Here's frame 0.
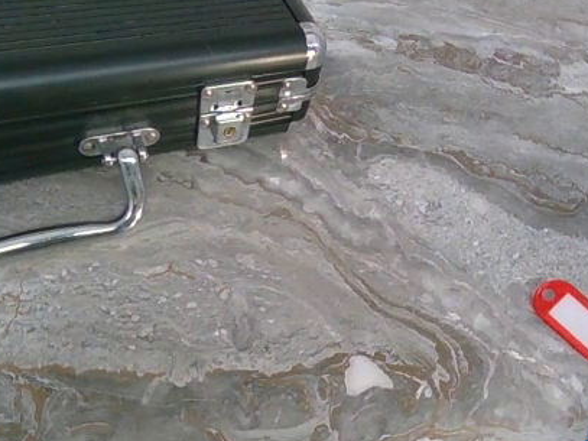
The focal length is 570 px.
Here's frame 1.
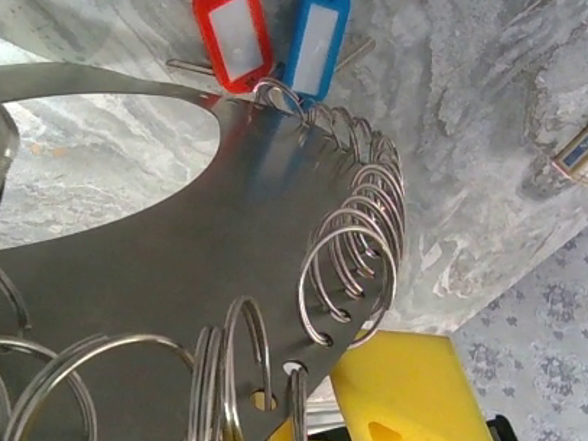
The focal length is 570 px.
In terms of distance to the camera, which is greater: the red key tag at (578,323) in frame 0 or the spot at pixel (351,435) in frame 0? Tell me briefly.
the red key tag at (578,323) in frame 0
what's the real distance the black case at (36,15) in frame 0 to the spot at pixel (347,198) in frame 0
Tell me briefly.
Best guess: 16.7 cm.
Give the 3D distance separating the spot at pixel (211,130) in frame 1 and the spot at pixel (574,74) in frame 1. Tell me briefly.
roughly 23.3 cm
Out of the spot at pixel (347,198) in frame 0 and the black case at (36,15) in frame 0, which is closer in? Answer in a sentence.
It looks like the black case at (36,15) in frame 0 is nearer.
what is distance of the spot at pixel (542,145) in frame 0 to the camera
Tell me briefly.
35.7 cm from the camera.
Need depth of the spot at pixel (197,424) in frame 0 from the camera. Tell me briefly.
Close to 22.0 cm.
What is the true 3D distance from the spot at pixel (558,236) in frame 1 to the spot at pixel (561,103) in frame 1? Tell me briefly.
About 24.8 cm apart.
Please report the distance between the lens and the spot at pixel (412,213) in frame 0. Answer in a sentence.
The camera is 30.5 cm from the spot at pixel (412,213) in frame 0.
